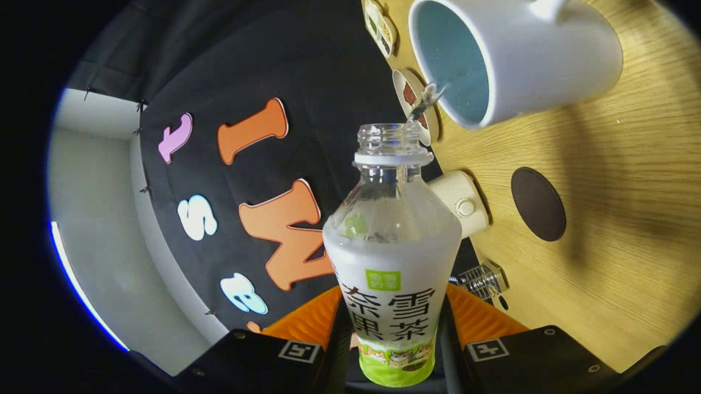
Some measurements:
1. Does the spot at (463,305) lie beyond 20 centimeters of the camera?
No
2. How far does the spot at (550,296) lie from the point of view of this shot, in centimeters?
Looks like 23.0 centimeters.
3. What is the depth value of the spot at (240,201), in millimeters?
Roughly 774 millimeters from the viewpoint.
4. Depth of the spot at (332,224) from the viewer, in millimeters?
Roughly 100 millimeters.
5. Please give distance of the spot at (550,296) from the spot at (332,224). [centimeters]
Roughly 35.4 centimeters in a straight line.
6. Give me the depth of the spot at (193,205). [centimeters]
I'd say 85.0 centimeters.
